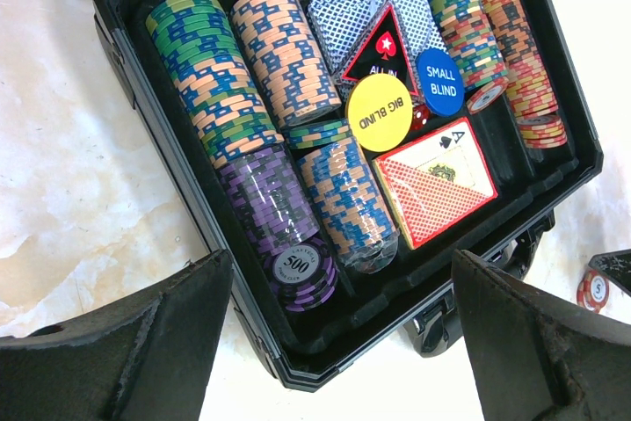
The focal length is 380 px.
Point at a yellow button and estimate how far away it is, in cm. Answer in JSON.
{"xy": [380, 101], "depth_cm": 23.4}
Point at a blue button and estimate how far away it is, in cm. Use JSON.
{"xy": [442, 83], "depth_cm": 26.8}
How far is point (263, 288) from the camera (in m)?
0.191
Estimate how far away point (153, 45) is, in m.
0.180
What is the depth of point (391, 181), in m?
0.244
